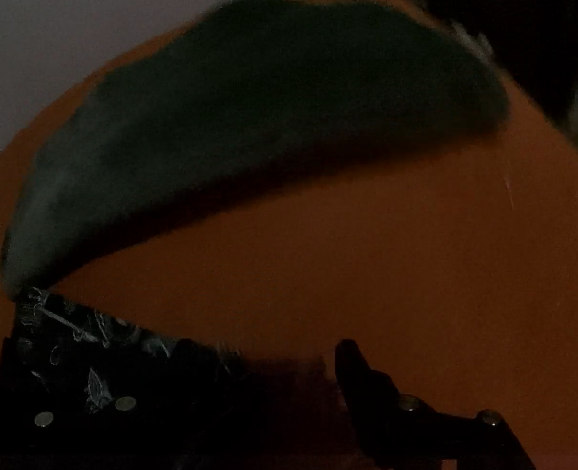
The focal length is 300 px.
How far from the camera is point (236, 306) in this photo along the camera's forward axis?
185 millimetres

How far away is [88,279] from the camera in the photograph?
0.741ft

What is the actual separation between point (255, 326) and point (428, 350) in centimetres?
10.7

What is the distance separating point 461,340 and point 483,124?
0.17 m

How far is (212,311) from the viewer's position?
18.7cm

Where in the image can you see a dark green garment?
(244, 112)

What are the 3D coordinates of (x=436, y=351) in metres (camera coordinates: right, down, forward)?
(0.086, 0.064, 0.141)

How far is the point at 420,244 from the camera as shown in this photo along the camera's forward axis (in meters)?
0.17

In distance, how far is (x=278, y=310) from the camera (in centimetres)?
17.8

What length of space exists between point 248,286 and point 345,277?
0.06 meters

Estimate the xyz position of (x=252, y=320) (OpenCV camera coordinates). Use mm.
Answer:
(-23, 54, 178)

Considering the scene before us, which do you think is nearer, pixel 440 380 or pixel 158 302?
pixel 440 380

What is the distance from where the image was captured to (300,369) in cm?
15.5

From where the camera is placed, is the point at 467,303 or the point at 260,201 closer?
the point at 467,303

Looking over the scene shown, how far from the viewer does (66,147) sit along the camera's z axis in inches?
10.54

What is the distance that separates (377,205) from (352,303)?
2.74 inches

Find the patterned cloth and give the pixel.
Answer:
[86, 352]

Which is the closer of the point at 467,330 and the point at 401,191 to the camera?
the point at 467,330

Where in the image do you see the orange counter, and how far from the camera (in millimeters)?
(364, 256), 180 millimeters

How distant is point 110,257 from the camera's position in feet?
0.76
